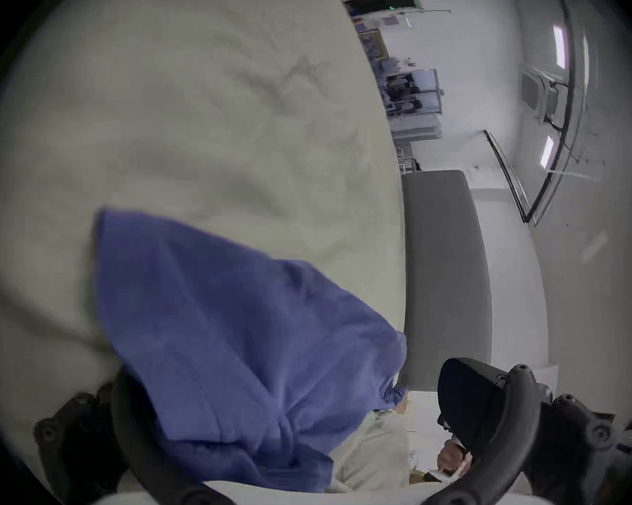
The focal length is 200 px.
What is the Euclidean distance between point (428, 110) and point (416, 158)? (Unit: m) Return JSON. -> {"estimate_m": 1.92}
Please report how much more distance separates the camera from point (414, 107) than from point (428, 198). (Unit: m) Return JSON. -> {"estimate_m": 4.00}
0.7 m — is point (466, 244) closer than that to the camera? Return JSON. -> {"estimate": false}
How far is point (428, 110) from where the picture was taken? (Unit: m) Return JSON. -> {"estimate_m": 5.06}
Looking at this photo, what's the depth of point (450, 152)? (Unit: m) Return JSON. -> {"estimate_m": 5.87}
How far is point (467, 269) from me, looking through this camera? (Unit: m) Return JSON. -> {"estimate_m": 0.94}
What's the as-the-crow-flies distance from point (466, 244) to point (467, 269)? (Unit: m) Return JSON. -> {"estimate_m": 0.15}
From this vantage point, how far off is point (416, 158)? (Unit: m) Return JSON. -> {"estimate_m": 6.52}
